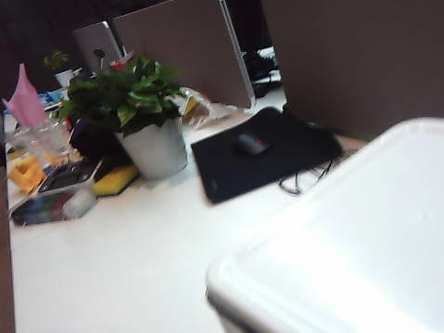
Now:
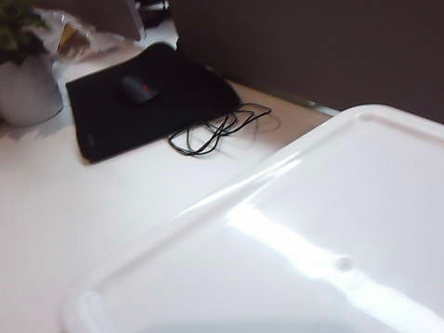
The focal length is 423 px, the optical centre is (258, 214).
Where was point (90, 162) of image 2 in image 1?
[213, 204]
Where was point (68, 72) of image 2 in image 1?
[191, 136]
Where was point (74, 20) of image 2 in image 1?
[196, 94]
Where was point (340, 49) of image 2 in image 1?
[441, 95]
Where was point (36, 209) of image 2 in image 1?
[170, 240]
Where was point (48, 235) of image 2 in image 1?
[181, 259]
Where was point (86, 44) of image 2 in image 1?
[205, 113]
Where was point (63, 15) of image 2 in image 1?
[188, 91]
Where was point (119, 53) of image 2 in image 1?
[232, 120]
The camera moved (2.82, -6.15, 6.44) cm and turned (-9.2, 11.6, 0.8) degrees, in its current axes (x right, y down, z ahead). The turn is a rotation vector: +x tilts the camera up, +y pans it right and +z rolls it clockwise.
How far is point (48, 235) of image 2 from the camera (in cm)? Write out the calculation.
In image 1: (181, 259)
Lens distortion: small
Without the rotation = (181, 259) rotated by (9.2, -11.6, -0.8) degrees = (88, 193)
Shift in y = 193 - 235 = -42 px
Pixels from centre = 193 - 214 = -21 px
Depth = (focal length × move down - pixels from centre × move ahead) / shift = (423 × (-6.15) - (-21) × 6.44) / (-42) = (-2601.45 - (-135.24)) / (-42) = -2466.21 / (-42) = 58.7 cm
